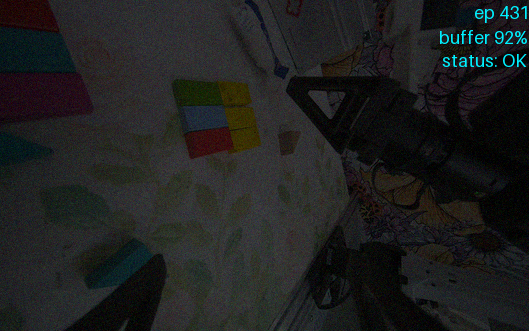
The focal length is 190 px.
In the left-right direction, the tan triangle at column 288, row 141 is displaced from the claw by 5.8 centimeters to the right.
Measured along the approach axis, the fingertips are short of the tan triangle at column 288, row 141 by 27.1 centimeters.
